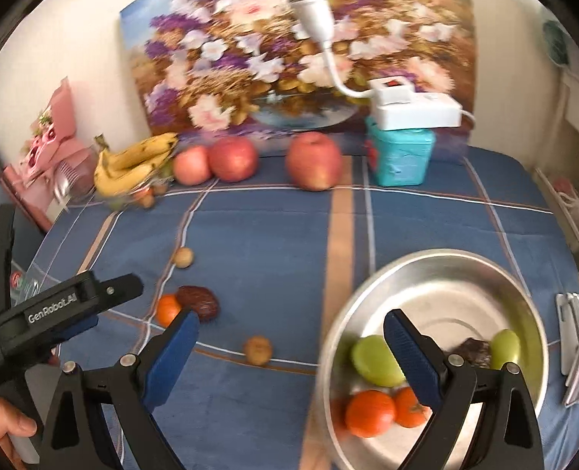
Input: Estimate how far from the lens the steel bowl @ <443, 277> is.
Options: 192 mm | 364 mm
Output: 192 mm
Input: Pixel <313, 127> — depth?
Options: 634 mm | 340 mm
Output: 340 mm
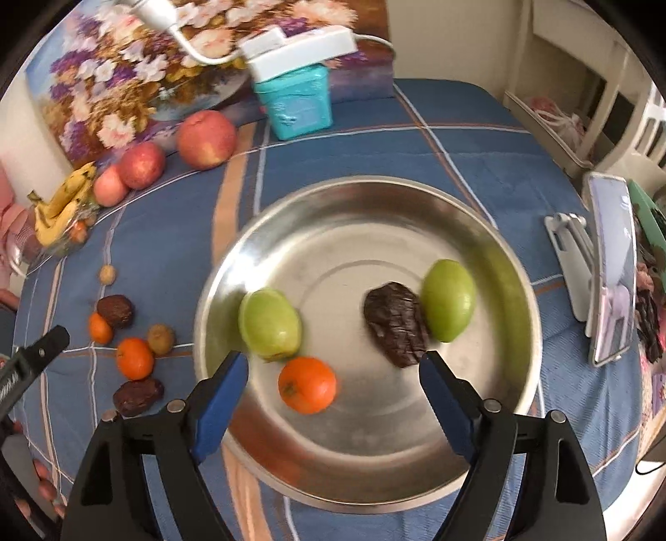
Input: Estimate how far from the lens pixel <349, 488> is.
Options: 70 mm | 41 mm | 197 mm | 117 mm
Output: 117 mm
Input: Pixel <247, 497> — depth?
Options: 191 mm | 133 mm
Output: 133 mm
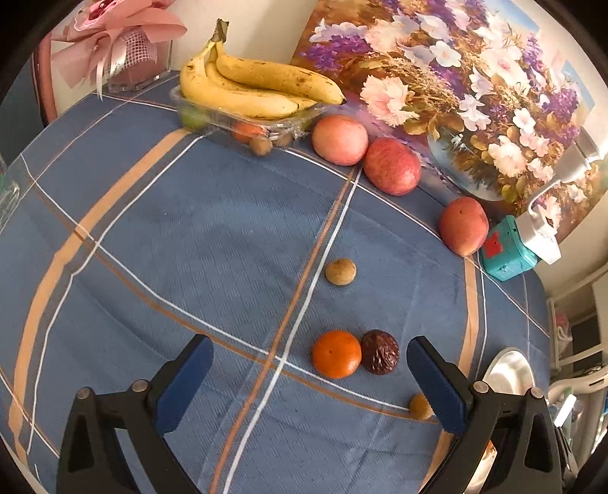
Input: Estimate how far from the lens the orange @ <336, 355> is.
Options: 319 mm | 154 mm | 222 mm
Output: 154 mm
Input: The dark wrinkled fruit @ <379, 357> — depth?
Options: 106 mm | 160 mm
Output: 160 mm
